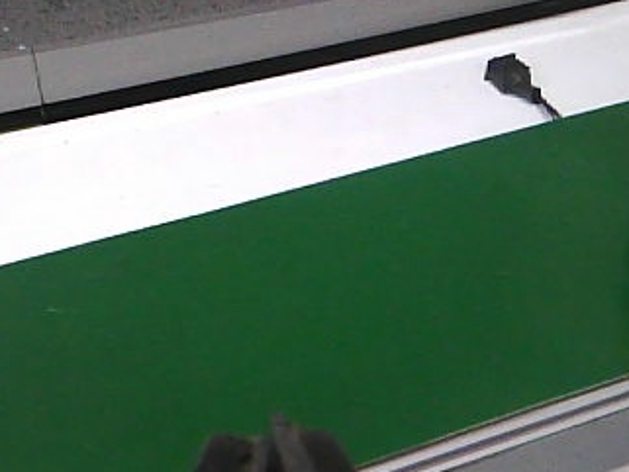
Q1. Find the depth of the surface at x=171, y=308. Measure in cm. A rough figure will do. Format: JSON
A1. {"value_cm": 39}

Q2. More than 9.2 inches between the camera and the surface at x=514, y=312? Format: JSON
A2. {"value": true}

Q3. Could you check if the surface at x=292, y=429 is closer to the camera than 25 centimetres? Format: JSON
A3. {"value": true}

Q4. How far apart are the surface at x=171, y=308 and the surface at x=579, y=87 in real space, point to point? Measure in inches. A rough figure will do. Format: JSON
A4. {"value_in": 14}

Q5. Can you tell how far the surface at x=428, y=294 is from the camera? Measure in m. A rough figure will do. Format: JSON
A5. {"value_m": 0.40}

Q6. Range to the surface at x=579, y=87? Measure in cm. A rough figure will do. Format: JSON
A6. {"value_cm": 63}

